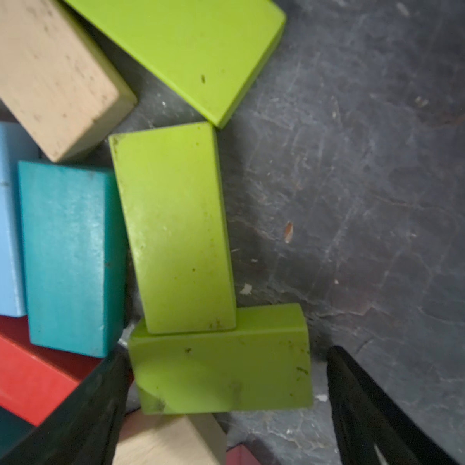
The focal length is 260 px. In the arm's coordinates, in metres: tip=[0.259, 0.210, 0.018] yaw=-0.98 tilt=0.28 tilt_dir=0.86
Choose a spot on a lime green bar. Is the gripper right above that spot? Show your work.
Lime green bar: pixel (221, 362)
Going straight down, the gripper lands at: (226, 373)
Gap right in the picture ≈ -0.001 m
Gap up in the picture ≈ 0.011 m
Picture right, in the arm's axes = (cos(yaw), sin(yaw)) = (cos(-0.98), sin(-0.98)) = (0.557, -0.830)
Picture up, in the arm's axes = (-sin(yaw), cos(yaw)) = (0.830, 0.557)
Move = gap right × picture right + gap up × picture up = -0.001 × (0.557, -0.830) + 0.011 × (0.830, 0.557) = (0.009, 0.007) m
New position = tip + move = (0.259, 0.210) + (0.009, 0.007) = (0.268, 0.217) m
Distance to move = √(0.009² + 0.007²) = 0.011 m
Lined up (within 0.02 m)? 0.011 < 0.02, so yes
